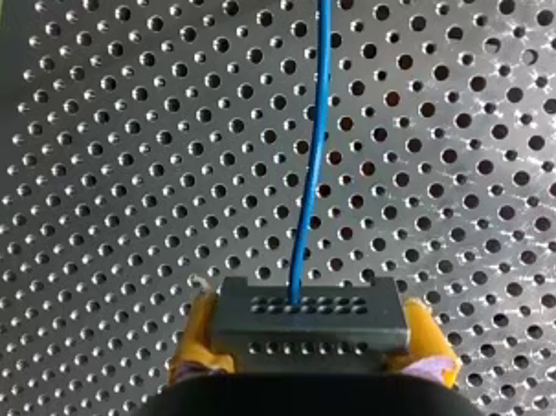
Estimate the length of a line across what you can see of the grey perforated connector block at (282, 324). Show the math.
Real size: about 4.1 cm
Edge pixels: (211, 324), (404, 324)
Size in pixels = 404 - 211 = 193 px
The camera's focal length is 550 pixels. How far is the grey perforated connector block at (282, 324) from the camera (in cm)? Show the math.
Distance from the camera = focal length * real size / size in pixels = 550 * 4.1 / 193 = 11.7 cm
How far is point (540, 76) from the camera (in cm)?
28.9
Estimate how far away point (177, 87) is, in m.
0.320
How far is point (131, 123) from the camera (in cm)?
33.0
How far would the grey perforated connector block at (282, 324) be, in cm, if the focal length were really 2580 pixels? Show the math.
Distance from the camera = focal length * real size / size in pixels = 2580 * 4.1 / 193 = 54.8 cm
